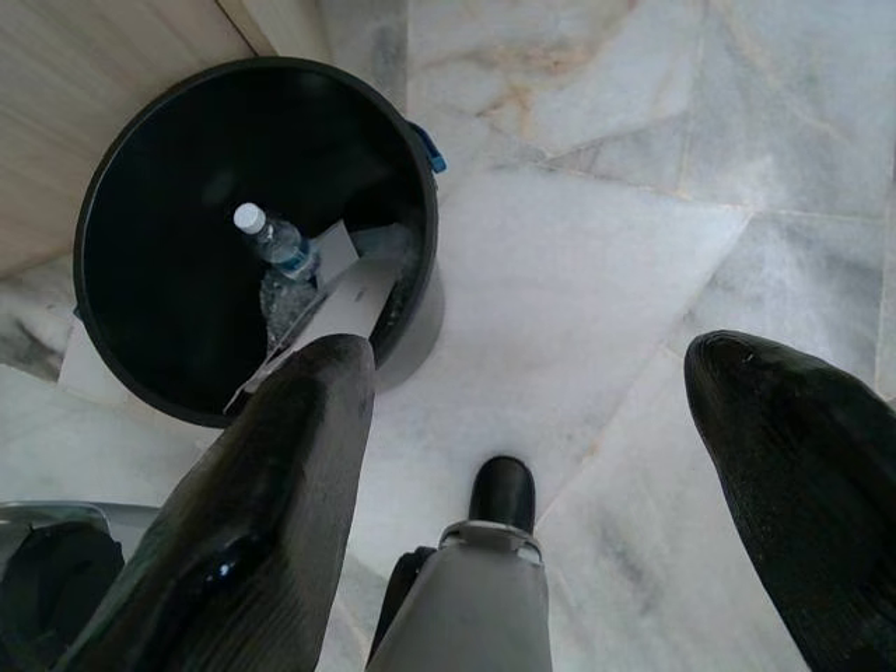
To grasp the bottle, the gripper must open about 48 mm.
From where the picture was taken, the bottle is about 615 mm away.
